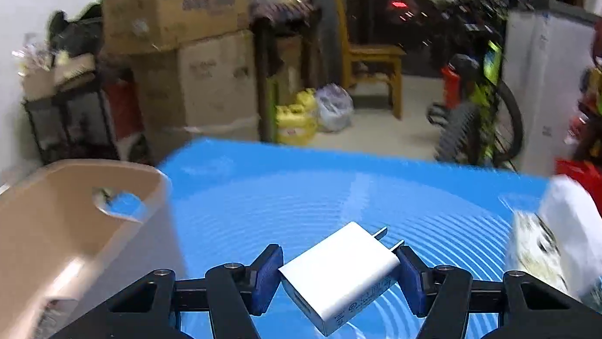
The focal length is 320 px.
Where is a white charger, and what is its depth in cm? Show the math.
Position in the image: (343, 273)
Edge pixels: (298, 306), (381, 243)
Span in the image = √((381 - 298)² + (306 - 243)²) = 104 px
Actual span ≈ 4.1 cm
Distance from the camera = focal length × actual span / span in the image = 320 × 4.1 / 104 = 12.6 cm
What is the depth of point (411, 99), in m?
2.483
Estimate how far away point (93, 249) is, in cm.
29.3
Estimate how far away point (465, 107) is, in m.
0.689
